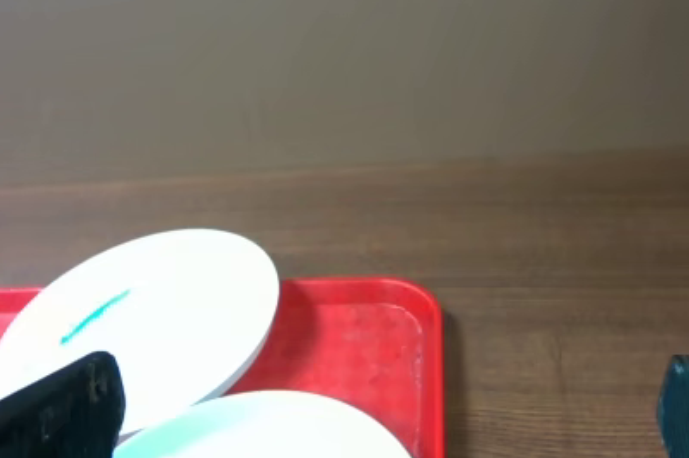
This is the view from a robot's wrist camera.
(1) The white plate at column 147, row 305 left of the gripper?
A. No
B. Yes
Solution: B
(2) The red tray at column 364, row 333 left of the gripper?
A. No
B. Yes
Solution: B
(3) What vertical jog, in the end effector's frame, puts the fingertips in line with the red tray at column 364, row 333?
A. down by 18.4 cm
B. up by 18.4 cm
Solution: A
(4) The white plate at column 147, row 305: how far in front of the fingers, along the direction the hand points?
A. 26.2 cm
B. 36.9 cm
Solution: A
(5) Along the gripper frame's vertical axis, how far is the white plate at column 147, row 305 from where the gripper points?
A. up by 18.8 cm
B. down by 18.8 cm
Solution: B
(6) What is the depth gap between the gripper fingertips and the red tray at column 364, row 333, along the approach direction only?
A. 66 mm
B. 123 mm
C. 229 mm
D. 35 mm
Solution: C
